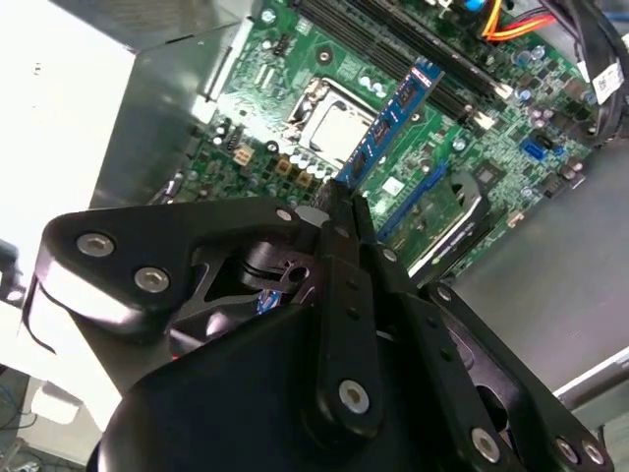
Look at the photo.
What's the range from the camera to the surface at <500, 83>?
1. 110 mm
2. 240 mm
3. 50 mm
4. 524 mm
2
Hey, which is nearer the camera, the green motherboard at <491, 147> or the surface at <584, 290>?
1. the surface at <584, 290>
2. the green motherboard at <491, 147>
1
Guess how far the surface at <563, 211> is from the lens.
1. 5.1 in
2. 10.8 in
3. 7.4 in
2
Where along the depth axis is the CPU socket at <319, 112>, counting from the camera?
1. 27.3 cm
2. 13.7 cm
1
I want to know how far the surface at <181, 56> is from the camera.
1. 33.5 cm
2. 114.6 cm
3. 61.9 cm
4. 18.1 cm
4
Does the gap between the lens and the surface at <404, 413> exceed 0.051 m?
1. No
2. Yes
2
